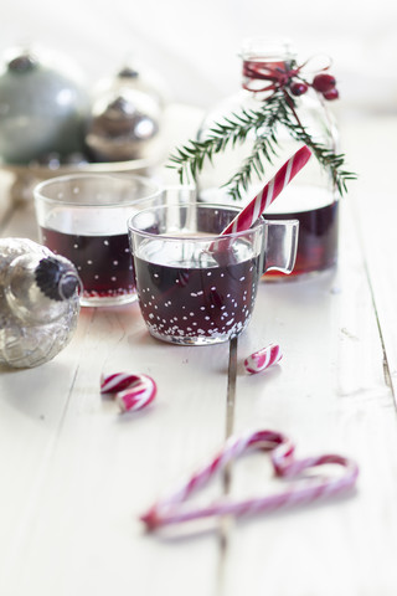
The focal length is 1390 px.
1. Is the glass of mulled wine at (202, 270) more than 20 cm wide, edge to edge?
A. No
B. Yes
A. No
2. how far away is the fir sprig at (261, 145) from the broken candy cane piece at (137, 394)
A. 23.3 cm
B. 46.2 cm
A. 23.3 cm
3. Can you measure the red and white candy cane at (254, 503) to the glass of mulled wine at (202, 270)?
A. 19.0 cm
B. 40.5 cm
A. 19.0 cm
